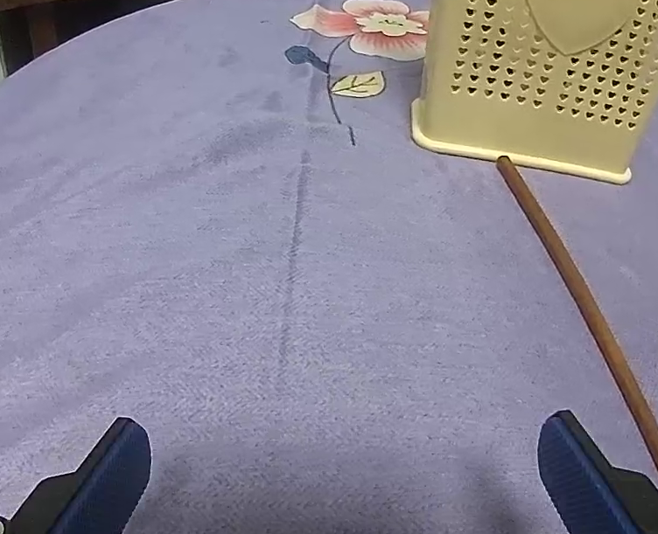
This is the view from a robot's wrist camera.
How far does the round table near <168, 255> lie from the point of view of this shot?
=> 20.9 cm
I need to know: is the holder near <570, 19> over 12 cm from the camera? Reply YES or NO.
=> YES
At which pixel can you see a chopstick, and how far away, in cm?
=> <598, 323>, 19.4 cm
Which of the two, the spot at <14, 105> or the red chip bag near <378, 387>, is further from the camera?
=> I can't see the red chip bag here.
